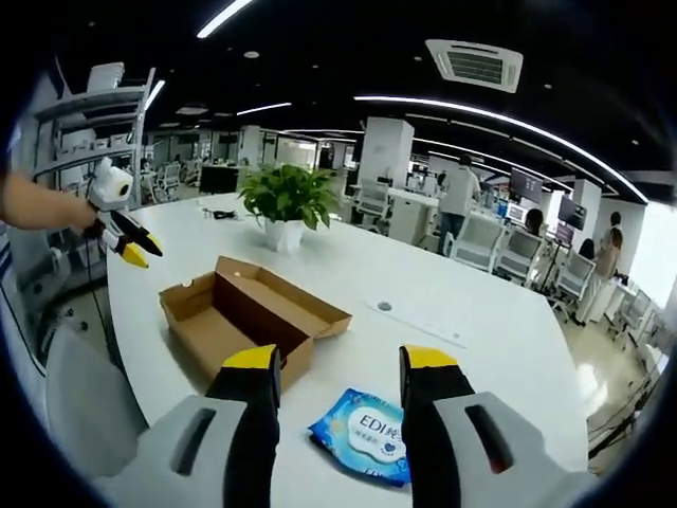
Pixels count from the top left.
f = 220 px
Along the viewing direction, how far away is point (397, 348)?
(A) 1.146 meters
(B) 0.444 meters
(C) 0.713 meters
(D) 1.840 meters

(B) 0.444 meters

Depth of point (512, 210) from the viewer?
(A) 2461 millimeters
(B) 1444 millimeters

(A) 2461 millimeters

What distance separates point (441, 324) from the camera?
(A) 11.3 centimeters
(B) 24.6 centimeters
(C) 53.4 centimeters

(C) 53.4 centimeters

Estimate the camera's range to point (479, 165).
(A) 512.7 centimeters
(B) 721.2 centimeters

(A) 512.7 centimeters

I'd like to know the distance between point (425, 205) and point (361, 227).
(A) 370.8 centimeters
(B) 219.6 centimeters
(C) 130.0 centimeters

(C) 130.0 centimeters

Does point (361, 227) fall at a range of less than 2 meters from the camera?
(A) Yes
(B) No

(B) No

